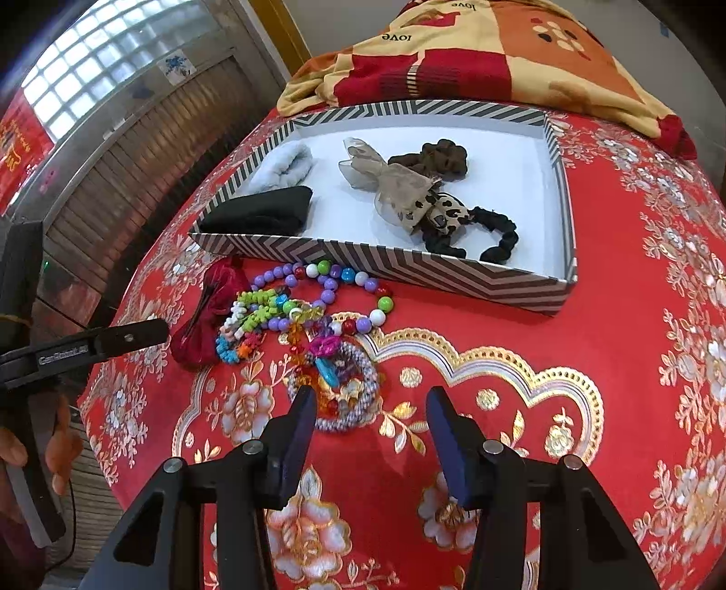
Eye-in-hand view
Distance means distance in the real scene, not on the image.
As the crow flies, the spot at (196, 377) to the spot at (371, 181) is 22.0 cm.
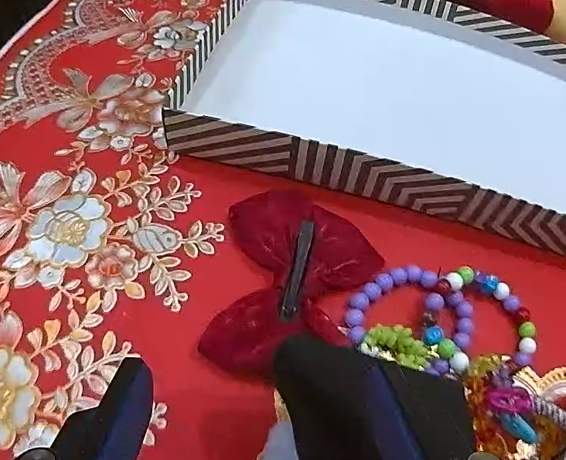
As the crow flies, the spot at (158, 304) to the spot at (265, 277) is 5.7 cm.
